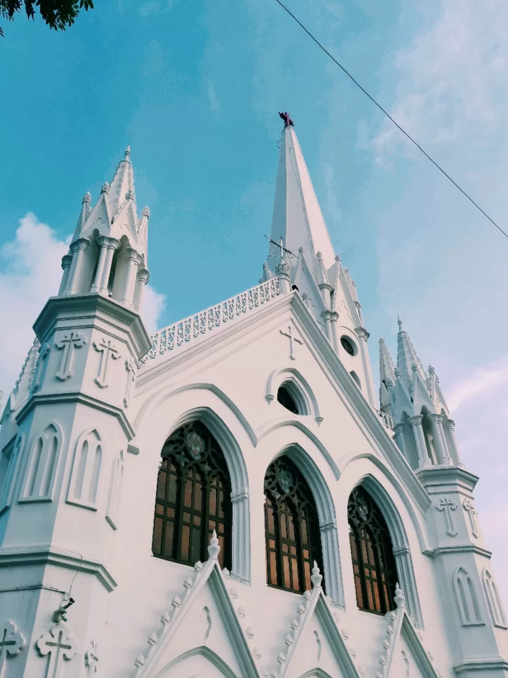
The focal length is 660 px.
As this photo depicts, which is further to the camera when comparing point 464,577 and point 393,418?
point 393,418

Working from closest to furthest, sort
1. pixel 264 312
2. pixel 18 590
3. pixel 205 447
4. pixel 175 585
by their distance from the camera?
pixel 18 590
pixel 175 585
pixel 205 447
pixel 264 312

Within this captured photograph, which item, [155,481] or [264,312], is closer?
[155,481]

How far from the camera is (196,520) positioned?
13143 millimetres

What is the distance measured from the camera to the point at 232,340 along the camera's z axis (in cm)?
1604

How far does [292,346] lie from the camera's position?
17596 millimetres

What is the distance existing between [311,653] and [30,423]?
6.91 metres

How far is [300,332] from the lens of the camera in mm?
18217

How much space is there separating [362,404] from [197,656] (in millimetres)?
8773

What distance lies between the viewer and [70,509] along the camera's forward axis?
10.1 metres

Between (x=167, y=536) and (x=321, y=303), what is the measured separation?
1266 cm

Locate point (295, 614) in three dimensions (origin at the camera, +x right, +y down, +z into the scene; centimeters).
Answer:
(83, 551, 1308)

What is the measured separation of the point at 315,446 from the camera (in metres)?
16.1

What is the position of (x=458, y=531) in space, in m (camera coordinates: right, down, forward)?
(5.35, 5.02, 17.13)

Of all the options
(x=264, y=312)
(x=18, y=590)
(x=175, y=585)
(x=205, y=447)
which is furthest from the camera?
(x=264, y=312)

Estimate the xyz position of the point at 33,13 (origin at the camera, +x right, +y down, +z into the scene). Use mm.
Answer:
(-2772, -4086, 8454)

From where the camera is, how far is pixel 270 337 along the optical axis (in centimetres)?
1728

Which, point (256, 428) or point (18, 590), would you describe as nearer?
point (18, 590)

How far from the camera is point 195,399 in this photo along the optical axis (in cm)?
1423

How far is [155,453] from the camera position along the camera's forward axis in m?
12.8

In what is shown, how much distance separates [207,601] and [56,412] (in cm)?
433

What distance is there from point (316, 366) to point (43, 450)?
29.1 feet

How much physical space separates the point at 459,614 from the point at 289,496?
17.1 ft
